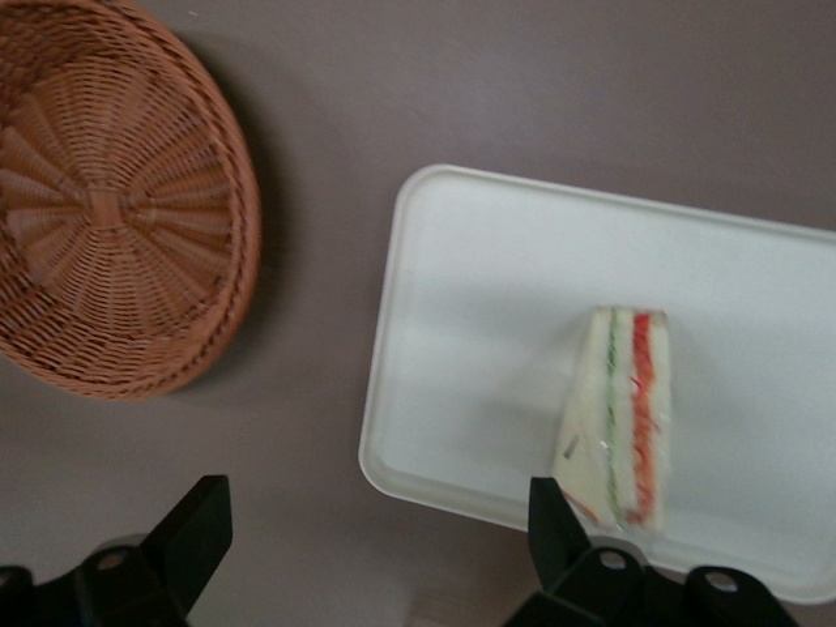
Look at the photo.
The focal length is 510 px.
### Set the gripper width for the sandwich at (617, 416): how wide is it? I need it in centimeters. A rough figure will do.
Around 7 cm

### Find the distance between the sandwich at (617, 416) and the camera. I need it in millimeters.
Around 370 mm

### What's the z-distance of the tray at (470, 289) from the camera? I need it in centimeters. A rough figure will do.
Around 38 cm

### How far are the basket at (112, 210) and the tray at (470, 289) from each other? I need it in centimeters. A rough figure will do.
Around 29 cm

